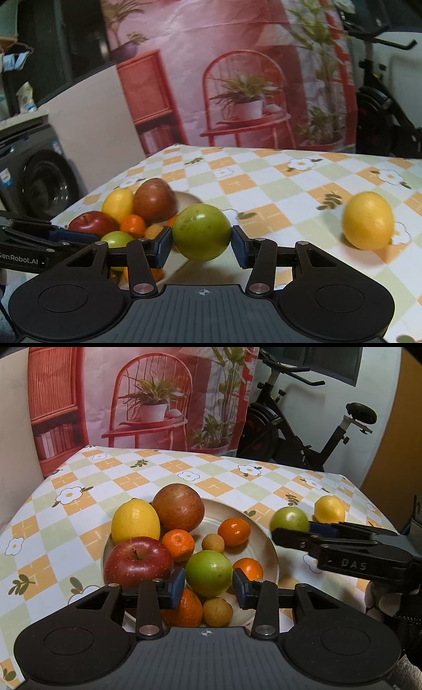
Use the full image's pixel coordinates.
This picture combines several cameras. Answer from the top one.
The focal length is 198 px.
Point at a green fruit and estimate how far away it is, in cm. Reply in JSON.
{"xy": [202, 232], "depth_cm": 12.9}
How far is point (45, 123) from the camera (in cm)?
97.9
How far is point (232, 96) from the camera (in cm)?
81.2
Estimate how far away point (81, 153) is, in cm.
115.2
